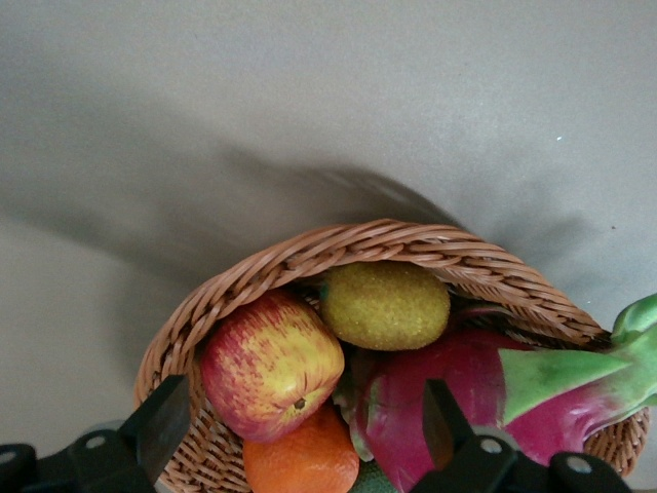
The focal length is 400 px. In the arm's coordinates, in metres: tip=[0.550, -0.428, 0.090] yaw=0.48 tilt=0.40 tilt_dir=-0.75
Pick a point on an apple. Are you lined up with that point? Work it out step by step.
Apple: pixel (273, 366)
Spot straight below the gripper: (303, 371)
Gap right in the picture ≈ -0.012 m
Gap up in the picture ≈ 0.004 m
Picture right, in the arm's axes = (cos(yaw), sin(yaw)) = (cos(0.48), sin(0.48)) = (0.887, 0.462)
Picture up, in the arm's axes = (-sin(yaw), cos(yaw)) = (-0.462, 0.887)
Move = gap right · picture right + gap up · picture up = -0.012 · (0.887, 0.462) + 0.004 · (-0.462, 0.887) = (-0.012, -0.002) m
Target = tip + move = (0.550, -0.428) + (-0.012, -0.002) = (0.538, -0.430) m
Distance to move = √((-0.012)² + (-0.002)²) = 0.012 m
Lined up (within 0.02 m)? 0.012 < 0.02, so yes
